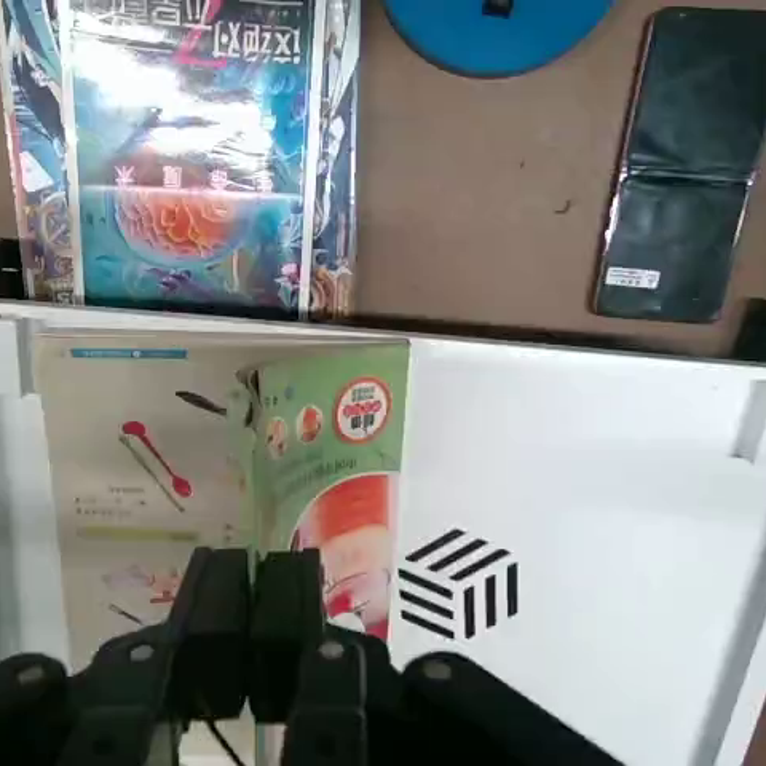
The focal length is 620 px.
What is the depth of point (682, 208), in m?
0.356
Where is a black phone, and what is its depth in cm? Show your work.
Pixel: (710, 72)
Edges: (623, 148), (756, 176)
Apparent size = sqrt((756 - 623)^2 + (176 - 148)^2) = 136 px
Physical size ≈ 7.6 cm
Depth = focal length * physical size / apparent size = 620 * 7.6 / 136 = 34.6 cm
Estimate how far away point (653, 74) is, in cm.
34.0
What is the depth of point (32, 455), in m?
0.304
